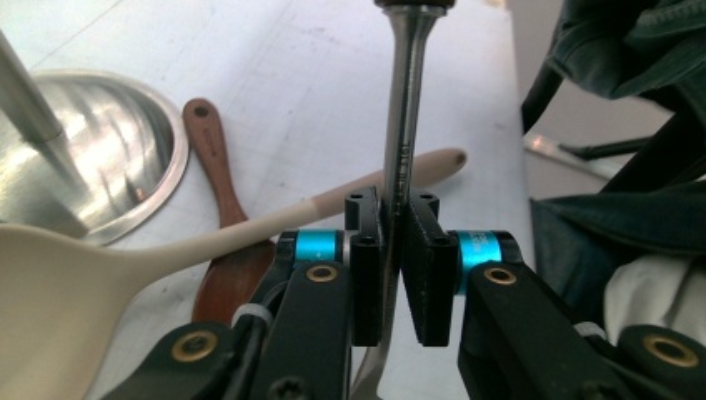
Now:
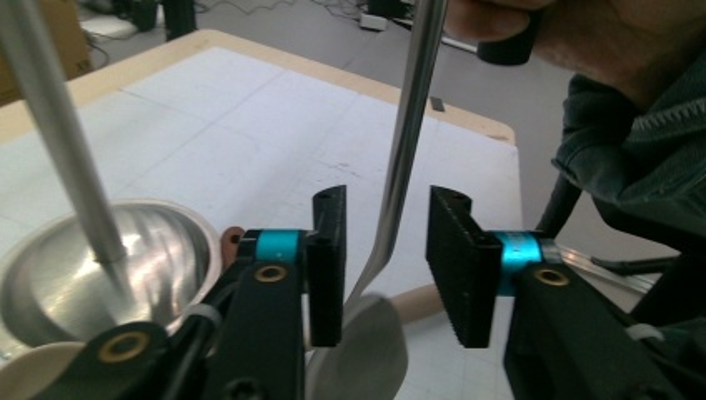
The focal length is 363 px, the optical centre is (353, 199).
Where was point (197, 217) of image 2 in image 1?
[151, 91]
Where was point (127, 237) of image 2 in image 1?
[61, 112]
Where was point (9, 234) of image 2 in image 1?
out of view
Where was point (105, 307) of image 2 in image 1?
[50, 193]
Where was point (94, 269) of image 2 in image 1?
[24, 148]
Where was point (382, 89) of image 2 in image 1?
out of view
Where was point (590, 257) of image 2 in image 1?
[558, 143]
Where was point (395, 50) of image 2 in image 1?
out of view
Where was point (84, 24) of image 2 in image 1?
out of view
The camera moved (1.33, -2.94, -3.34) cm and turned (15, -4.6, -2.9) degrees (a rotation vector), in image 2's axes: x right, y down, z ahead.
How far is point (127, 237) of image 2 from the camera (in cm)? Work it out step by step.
Same point in image 1: (61, 112)
Lens distortion: small
Corrected for the turn = (61, 112) rotated by (-15, 4.6, 2.9) degrees = (116, 198)
Disparity in y = 198 - 237 = -39 px
Pixels from centre = 198 - 199 = -1 px
Depth = (focal length * move down - pixels from centre * move ahead) / disparity = (363 * (-2.94) - (-1) * (-3.34)) / (-39) = (-1067.22 - 3.34) / (-39) = -1070.56 / (-39) = 27.5 cm
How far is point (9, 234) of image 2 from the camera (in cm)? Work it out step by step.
Same point in image 1: out of view, so can't triangulate
Depth ~ 27.2 cm
